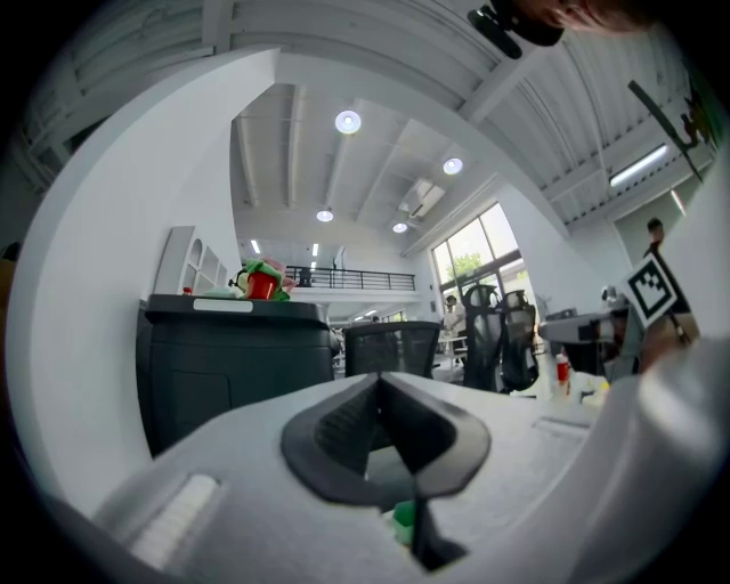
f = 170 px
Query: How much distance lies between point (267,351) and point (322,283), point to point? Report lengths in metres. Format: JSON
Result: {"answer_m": 6.071}
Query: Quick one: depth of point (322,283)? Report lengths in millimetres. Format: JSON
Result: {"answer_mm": 6219}
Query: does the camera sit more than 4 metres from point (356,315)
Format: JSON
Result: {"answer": true}
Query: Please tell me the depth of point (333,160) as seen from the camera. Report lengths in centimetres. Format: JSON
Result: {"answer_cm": 449.6}
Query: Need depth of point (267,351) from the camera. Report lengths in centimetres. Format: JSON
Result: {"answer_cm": 36.9}
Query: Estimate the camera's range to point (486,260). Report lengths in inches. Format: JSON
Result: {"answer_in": 193.7}
